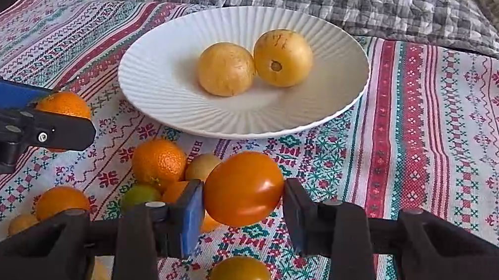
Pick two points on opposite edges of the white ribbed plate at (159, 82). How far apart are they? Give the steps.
True size ≈ 20.3 cm
Edges: (118, 72), (369, 72)
Apparent size = 369 − 118 = 251 px
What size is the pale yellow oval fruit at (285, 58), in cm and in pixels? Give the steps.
True size ≈ 4.9 cm
Edges: (253, 58), (313, 58)
Apparent size = 313 − 253 = 60 px
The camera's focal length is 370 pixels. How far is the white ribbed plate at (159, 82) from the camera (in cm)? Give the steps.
Distance from the camera = focal length × true size ÷ apparent size = 370 × 20.3 ÷ 251 = 29.9 cm
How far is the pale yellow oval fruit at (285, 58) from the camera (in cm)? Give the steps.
Distance from the camera = focal length × true size ÷ apparent size = 370 × 4.9 ÷ 60 = 30.2 cm
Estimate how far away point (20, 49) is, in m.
0.414
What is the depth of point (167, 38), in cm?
35.5
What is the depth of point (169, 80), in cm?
31.9
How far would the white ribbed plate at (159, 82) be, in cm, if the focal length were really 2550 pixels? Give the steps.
Distance from the camera = focal length × true size ÷ apparent size = 2550 × 20.3 ÷ 251 = 206.2 cm
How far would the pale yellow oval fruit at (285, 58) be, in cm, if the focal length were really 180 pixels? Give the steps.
Distance from the camera = focal length × true size ÷ apparent size = 180 × 4.9 ÷ 60 = 14.7 cm
